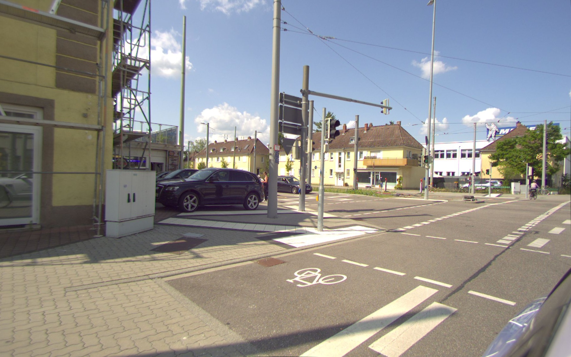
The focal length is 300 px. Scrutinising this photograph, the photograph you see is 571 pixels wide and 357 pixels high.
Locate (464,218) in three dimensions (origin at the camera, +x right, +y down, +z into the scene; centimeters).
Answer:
(715, 163, 1152)

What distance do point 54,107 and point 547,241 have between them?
40.2ft

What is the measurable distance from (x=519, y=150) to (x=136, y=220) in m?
47.5

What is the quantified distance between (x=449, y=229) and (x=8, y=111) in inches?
465

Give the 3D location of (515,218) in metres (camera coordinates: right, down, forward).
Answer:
(9.16, 1.63, 11.56)

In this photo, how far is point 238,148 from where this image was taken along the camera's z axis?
2969 inches

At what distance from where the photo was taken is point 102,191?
6.36m

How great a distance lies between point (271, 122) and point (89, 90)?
5.45m

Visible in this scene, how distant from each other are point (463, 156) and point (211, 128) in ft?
192

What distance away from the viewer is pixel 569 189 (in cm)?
3844

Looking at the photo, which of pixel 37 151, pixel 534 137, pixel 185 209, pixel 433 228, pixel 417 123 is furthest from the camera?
pixel 534 137

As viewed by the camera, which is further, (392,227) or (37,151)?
(392,227)

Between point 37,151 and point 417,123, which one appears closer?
point 37,151

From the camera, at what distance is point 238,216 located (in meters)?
10.2

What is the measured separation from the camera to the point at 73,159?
23.2 feet

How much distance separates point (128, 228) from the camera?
6563 mm

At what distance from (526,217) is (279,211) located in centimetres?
991

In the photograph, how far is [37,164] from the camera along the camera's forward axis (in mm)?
6759

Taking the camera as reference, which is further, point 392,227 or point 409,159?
point 409,159

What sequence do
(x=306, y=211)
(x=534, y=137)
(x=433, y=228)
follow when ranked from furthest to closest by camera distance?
(x=534, y=137)
(x=306, y=211)
(x=433, y=228)

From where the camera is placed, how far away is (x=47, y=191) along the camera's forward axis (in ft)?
22.2

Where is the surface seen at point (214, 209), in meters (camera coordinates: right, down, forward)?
(-2.67, 1.30, 11.72)

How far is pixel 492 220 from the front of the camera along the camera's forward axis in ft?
36.1
